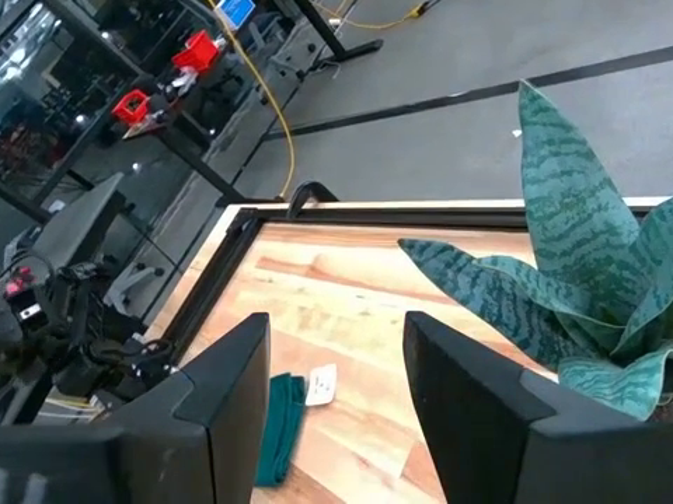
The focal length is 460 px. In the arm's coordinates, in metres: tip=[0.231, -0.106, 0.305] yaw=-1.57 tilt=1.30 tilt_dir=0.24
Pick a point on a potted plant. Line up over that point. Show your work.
Potted plant: pixel (620, 314)
Where the gripper would land: below the image
Error right in the image ≈ 0.058 m
Error up in the image ≈ 0.089 m
Image right, in the arm's axes = (cos(yaw), sin(yaw)) = (cos(-1.57), sin(-1.57)) = (0.001, -1.000)
Image up, in the arm's axes = (-sin(yaw), cos(yaw)) = (1.000, 0.001)
Move = error right × image right + error up × image up = 0.058 × (0.001, -1.000) + 0.089 × (1.000, 0.001) = (0.089, -0.058) m
Goal = tip + move = (0.231, -0.106) + (0.089, -0.058) = (0.320, -0.164) m
Length of the move = √(0.089² + (-0.058)²) = 0.106 m
Lined up before the move (within 0.02 m)? 0.106 ≥ 0.02, so no
